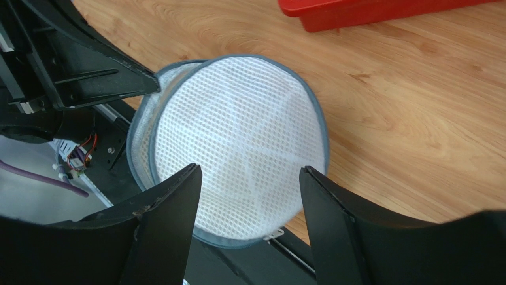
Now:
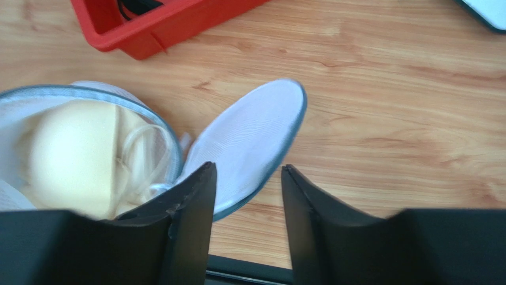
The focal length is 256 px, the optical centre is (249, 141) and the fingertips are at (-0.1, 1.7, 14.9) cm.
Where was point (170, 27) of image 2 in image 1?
[354, 8]
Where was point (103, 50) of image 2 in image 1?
[288, 15]
